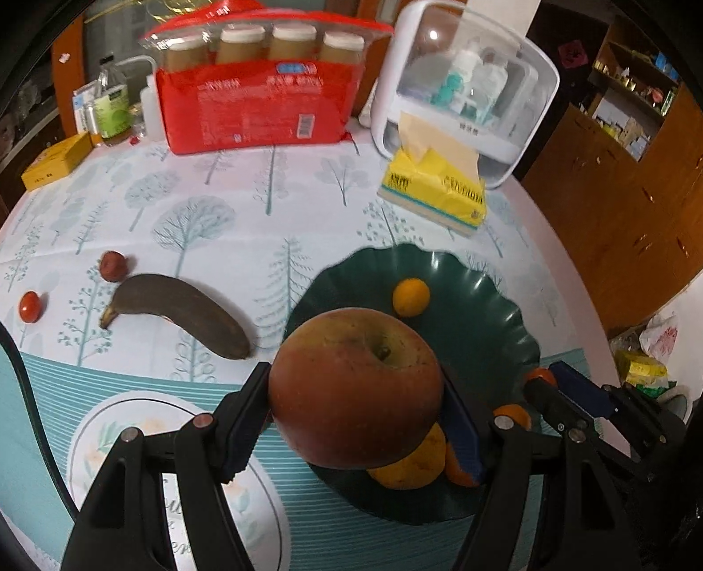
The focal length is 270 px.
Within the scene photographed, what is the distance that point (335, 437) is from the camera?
77 millimetres

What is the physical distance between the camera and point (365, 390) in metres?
0.08

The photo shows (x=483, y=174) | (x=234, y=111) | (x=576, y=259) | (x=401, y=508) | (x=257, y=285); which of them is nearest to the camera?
(x=401, y=508)

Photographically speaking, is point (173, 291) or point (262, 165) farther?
point (262, 165)

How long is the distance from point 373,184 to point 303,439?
0.33 meters

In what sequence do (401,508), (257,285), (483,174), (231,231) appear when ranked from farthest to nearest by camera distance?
(483,174), (231,231), (257,285), (401,508)

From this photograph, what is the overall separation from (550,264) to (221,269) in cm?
46.3

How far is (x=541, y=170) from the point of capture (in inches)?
59.68

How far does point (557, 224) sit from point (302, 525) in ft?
6.64

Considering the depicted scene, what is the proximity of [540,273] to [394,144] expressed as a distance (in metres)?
0.29

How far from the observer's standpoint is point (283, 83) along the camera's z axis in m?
0.27

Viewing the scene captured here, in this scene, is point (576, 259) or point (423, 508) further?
point (576, 259)

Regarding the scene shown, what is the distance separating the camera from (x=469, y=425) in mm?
72

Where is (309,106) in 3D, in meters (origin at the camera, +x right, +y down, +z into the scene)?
(-0.057, -0.249, 0.317)

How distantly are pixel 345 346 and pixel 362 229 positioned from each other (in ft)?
0.74

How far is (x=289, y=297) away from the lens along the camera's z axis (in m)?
0.23

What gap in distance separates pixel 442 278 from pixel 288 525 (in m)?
0.25

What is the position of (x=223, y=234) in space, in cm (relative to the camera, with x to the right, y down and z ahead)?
(-13.0, -5.3, 25.5)

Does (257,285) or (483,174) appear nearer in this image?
(257,285)

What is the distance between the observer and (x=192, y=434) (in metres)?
0.06

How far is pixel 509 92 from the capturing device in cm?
29.5

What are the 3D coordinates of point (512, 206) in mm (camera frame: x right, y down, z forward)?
(296, -148, 426)

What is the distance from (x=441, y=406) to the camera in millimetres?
92
